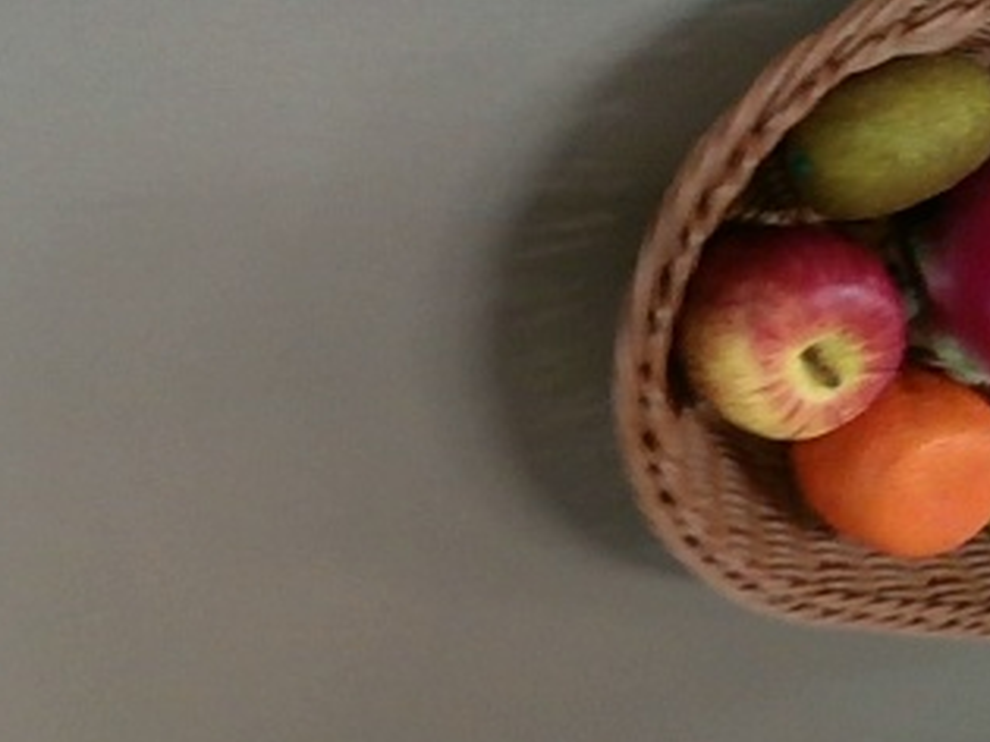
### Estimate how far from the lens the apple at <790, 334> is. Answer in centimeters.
~39.3 centimeters.

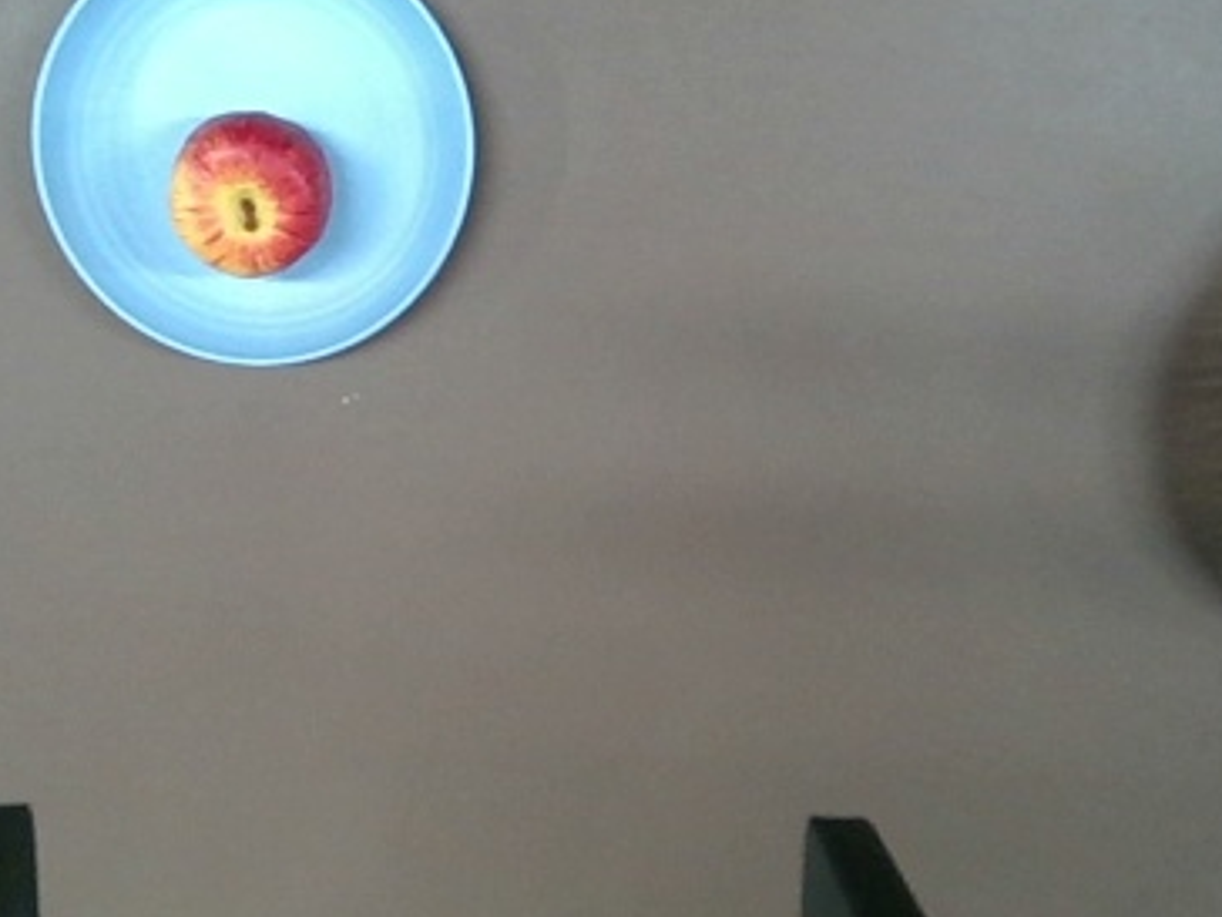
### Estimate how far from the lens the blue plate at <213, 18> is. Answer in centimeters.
~59.6 centimeters.

